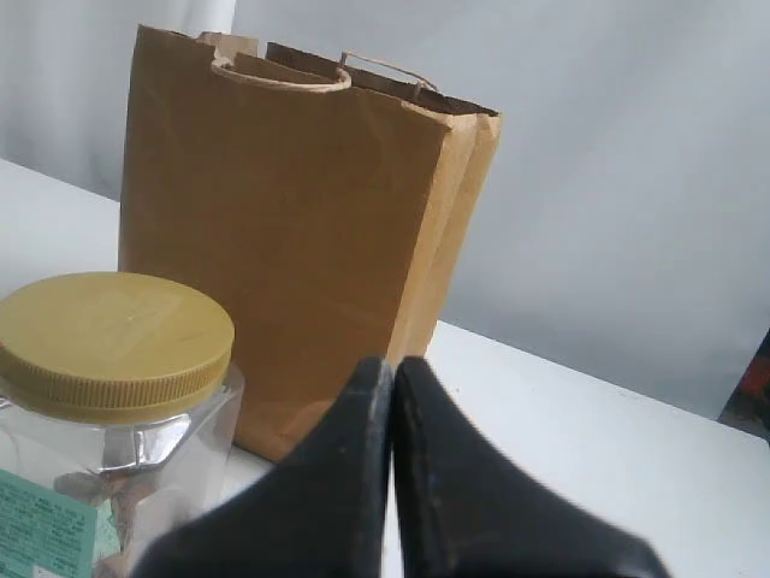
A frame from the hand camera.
The bag at pixel (289, 228) is located 0.262 metres from the end effector's fingertips.
Relative to the jaws, the side-to-side position of the jar at pixel (110, 397) is 0.100 metres to the left.
Moving straight along its axis, the tool tip reaches the level of the jar at pixel (110, 397) after 0.088 metres.
